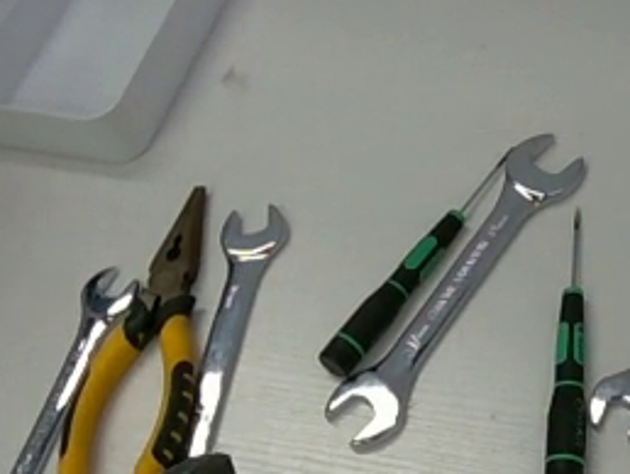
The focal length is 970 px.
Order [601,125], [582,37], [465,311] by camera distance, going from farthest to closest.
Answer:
1. [582,37]
2. [601,125]
3. [465,311]

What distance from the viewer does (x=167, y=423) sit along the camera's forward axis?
1.396ft

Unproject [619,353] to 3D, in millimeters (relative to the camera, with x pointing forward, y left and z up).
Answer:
(401, -131, -50)

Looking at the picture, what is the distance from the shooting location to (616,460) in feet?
1.23

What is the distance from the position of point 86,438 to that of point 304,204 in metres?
0.15

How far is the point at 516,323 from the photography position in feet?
1.39

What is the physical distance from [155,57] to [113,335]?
6.28 inches

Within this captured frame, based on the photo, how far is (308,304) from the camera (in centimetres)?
46.2

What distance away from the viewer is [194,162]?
532 mm

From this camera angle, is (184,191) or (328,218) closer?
(328,218)

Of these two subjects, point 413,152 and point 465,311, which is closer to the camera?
point 465,311

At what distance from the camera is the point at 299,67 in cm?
55.0

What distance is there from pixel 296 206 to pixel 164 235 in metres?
0.07

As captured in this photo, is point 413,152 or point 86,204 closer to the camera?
point 413,152

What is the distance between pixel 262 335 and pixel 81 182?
0.15 meters

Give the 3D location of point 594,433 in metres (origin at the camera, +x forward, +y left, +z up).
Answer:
(0.384, -0.116, -0.082)

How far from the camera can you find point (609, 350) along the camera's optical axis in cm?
40.3

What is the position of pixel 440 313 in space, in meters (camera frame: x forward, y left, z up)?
(0.435, -0.057, -0.035)

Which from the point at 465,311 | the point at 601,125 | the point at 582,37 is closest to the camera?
the point at 465,311

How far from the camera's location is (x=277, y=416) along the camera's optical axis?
433mm

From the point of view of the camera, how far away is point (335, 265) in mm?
470
